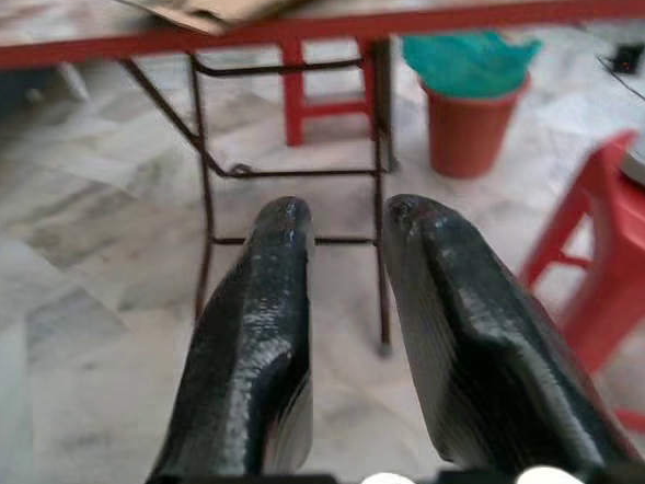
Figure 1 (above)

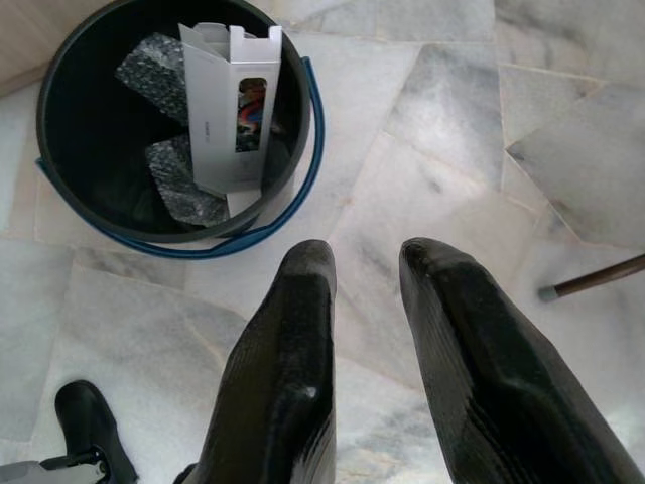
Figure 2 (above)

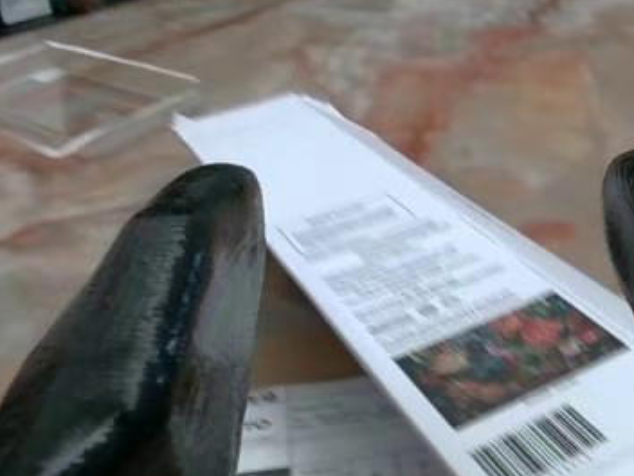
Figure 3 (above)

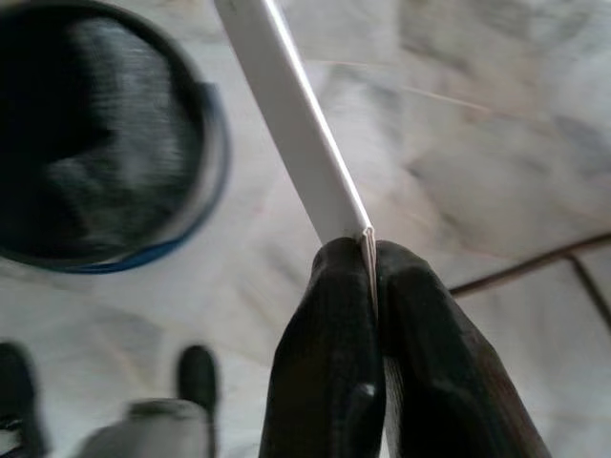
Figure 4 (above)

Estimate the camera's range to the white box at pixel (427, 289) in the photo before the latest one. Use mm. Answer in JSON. {"value_mm": 212}
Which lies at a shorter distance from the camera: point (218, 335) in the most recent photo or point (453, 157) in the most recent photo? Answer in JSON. {"value": "point (218, 335) in the most recent photo"}
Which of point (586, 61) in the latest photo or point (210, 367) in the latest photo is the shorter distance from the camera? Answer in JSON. {"value": "point (210, 367) in the latest photo"}
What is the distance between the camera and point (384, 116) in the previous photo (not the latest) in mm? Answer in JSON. {"value_mm": 431}
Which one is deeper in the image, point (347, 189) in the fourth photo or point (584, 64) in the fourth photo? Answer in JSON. {"value": "point (584, 64) in the fourth photo"}
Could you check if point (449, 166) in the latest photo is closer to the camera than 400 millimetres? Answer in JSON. {"value": false}
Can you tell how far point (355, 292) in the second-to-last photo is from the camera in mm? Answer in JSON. {"value_mm": 218}
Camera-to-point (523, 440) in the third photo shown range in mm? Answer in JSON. {"value_mm": 157}
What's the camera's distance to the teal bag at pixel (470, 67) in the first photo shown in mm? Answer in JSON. {"value_mm": 960}
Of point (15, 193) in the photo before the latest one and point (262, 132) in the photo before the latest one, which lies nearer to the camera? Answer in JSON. {"value": "point (262, 132) in the photo before the latest one"}
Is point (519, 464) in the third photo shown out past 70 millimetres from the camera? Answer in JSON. {"value": true}
